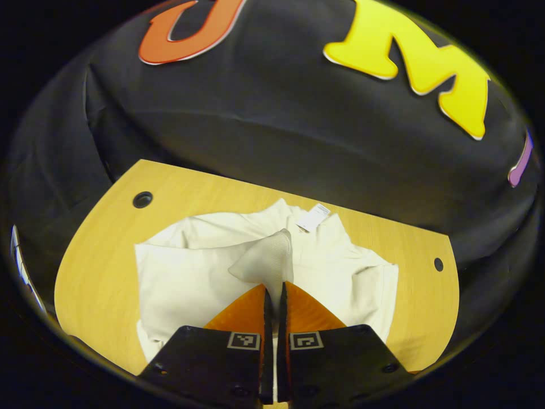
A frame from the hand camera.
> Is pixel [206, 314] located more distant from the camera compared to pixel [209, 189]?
no
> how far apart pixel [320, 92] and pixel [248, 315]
About 12.5 inches.
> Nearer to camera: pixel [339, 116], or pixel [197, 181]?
Pixel [339, 116], by the look of it.
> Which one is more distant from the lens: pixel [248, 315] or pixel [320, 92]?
Pixel [320, 92] is deeper.
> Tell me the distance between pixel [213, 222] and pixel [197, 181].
It comes to 6.3 inches.
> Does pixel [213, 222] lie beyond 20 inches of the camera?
no
